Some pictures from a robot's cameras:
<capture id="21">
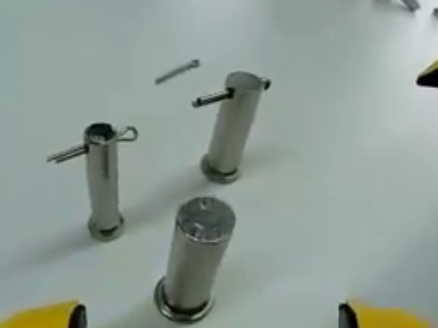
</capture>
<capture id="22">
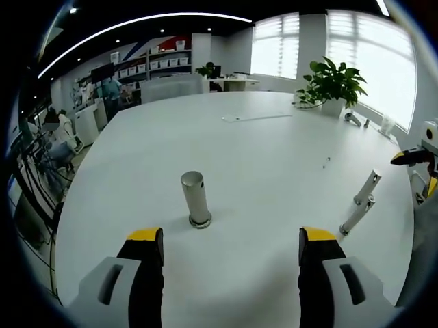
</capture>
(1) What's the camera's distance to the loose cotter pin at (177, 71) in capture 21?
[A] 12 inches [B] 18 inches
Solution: [A]
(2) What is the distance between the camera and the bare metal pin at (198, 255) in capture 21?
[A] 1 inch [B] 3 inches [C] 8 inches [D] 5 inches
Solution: [D]
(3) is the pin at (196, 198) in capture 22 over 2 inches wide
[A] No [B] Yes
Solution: [A]
